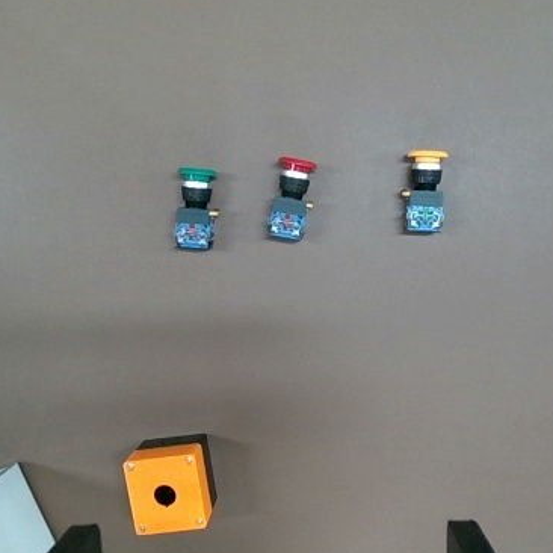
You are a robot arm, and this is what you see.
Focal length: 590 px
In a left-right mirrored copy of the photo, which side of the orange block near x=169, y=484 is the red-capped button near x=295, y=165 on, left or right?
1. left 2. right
1
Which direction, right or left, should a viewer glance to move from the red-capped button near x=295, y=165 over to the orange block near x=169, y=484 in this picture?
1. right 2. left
2
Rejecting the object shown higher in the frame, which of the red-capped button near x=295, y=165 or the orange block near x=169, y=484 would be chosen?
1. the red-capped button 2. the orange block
2
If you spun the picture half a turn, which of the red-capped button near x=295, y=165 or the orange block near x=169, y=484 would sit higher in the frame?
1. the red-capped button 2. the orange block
2
